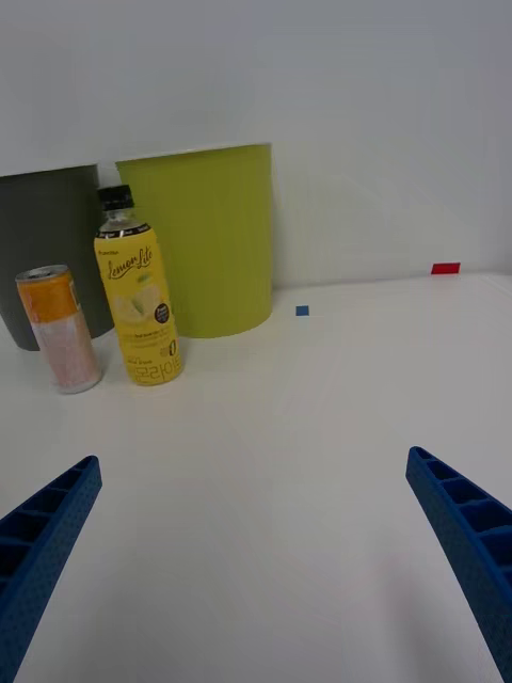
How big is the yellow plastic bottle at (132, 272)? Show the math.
Real span ≈ 20.2 cm
Endpoints: (111, 187), (160, 382)
Apparent span = sqrt((160 - 111)^2 + (382 - 187)^2) = 201 px
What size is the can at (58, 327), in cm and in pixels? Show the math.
Real span ≈ 13.9 cm
Endpoints: (40, 268), (78, 392)
Apparent span = sqrt((78 - 40)^2 + (392 - 268)^2) = 130 px
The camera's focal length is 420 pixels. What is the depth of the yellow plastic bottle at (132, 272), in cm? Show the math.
Depth = focal length * real span / apparent span = 420 * 20.2 / 201 = 42.2 cm
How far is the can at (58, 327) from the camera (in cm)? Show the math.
Depth = focal length * real span / apparent span = 420 * 13.9 / 130 = 44.9 cm
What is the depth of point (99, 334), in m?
0.609
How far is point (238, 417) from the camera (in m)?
0.391
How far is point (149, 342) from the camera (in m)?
0.437
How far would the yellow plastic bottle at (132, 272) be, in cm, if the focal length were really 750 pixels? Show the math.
Depth = focal length * real span / apparent span = 750 * 20.2 / 201 = 75.4 cm
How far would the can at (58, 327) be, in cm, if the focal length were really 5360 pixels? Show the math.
Depth = focal length * real span / apparent span = 5360 * 13.9 / 130 = 573.1 cm
